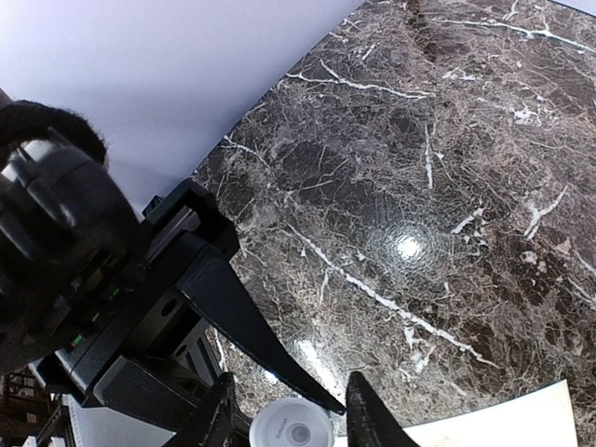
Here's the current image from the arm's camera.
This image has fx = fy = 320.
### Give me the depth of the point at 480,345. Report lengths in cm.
22.3 cm.

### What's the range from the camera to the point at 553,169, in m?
It's roughly 0.234 m from the lens.

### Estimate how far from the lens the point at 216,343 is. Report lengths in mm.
Its depth is about 380 mm.

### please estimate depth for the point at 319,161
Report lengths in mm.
The depth is 406 mm.

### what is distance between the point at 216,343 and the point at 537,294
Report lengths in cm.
My estimate is 36.0 cm.

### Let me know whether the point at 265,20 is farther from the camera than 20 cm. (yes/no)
Yes

